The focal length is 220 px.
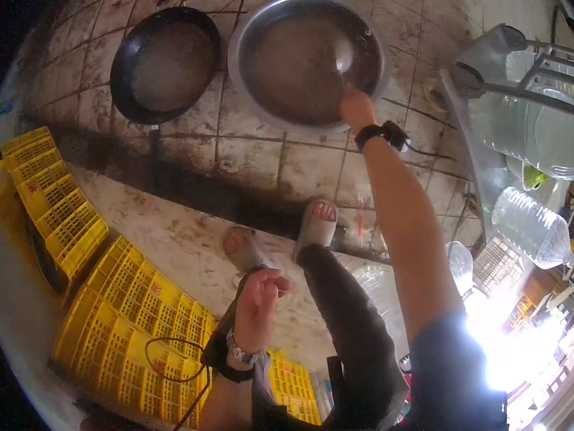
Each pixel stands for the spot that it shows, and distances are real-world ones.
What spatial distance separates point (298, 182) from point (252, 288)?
0.458m

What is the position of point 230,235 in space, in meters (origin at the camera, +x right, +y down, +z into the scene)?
(-0.190, 0.065, 0.719)

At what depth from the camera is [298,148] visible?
661mm

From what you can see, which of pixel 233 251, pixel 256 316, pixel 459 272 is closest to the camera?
pixel 256 316

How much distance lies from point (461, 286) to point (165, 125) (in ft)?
3.351

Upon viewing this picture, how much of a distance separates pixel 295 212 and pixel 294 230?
64 mm

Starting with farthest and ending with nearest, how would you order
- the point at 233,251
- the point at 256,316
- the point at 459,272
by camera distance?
the point at 233,251 → the point at 459,272 → the point at 256,316

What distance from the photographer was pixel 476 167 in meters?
0.538

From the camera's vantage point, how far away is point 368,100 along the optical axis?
1.264 feet

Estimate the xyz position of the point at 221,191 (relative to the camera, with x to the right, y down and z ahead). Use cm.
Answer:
(-21.2, -7.7, 68.0)

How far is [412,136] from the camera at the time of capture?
26.57 inches

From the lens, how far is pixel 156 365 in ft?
1.604

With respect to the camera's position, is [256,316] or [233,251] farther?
[233,251]

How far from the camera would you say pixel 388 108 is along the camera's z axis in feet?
2.088

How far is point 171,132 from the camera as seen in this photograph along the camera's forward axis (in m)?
0.572

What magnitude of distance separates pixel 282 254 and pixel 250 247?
136 millimetres

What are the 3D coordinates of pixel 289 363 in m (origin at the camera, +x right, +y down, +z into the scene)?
(-0.014, 0.952, 1.187)

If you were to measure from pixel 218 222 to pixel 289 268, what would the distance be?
1.080 ft

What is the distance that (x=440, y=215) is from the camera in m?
0.865

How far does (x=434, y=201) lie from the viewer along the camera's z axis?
0.815 meters

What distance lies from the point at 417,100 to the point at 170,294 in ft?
3.882

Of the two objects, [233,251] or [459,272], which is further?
[233,251]
